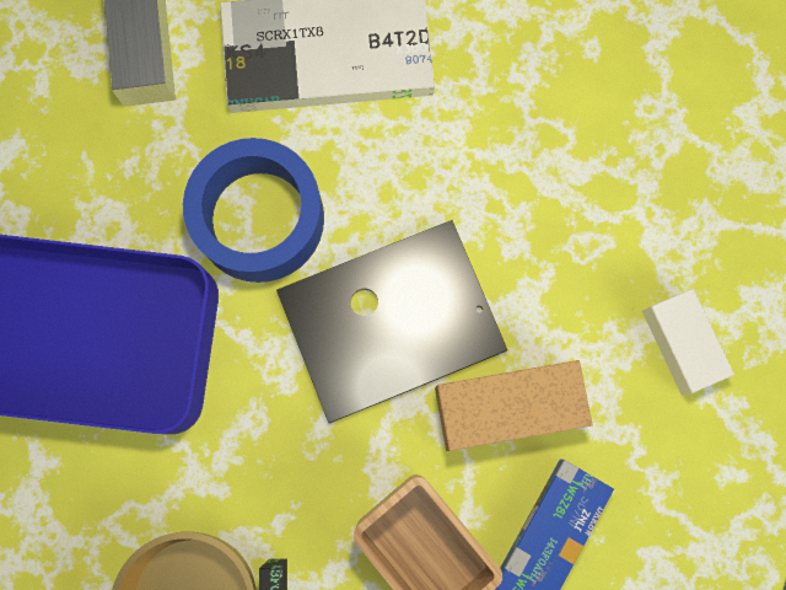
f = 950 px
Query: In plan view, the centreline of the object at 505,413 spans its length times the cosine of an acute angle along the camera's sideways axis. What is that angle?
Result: 10 degrees.
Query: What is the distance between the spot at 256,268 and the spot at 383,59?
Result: 204 mm.
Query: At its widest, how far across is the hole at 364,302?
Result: 22 mm.
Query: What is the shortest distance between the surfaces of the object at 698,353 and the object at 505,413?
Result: 72 mm.
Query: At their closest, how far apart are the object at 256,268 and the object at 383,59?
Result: 39 mm.
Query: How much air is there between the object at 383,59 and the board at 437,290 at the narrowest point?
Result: 108 mm.
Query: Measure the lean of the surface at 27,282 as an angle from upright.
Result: 90 degrees.
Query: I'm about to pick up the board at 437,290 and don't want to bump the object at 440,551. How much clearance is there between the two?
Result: 61 mm.
